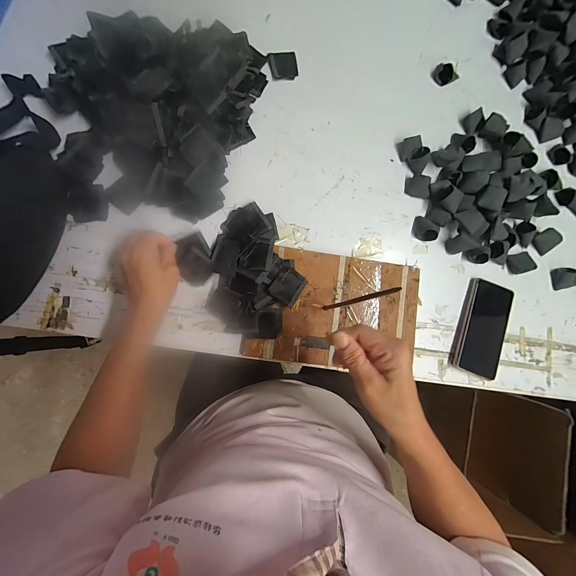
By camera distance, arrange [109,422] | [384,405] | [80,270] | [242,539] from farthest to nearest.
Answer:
[80,270]
[109,422]
[384,405]
[242,539]

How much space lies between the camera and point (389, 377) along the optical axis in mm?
230

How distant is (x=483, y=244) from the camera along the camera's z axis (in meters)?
0.48

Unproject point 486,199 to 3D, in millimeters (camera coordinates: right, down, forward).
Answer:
(335, -149, 442)

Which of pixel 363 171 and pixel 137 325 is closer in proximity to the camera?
pixel 137 325

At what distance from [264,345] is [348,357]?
0.615ft

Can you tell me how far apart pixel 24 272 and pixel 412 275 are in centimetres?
59.2

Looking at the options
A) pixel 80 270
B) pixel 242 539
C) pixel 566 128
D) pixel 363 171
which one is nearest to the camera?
pixel 242 539

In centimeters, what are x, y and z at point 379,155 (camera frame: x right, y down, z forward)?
(16.6, -23.9, 47.5)

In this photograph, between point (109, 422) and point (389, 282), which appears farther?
point (389, 282)

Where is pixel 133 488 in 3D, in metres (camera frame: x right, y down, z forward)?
(-0.144, 0.188, 0.245)

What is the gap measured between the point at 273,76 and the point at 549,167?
1.802 feet

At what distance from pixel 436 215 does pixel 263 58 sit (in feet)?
1.34

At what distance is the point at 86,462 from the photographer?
0.27 m

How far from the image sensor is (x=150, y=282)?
1.051ft

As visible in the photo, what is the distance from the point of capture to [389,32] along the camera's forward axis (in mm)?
510

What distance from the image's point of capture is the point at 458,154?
47.2 cm

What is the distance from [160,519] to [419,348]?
16.18 inches

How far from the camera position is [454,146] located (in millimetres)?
477

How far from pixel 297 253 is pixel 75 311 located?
34.9cm

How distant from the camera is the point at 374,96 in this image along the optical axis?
0.49 metres

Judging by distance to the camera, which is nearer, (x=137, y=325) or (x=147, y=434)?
(x=137, y=325)

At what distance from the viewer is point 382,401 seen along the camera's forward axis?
22.9cm
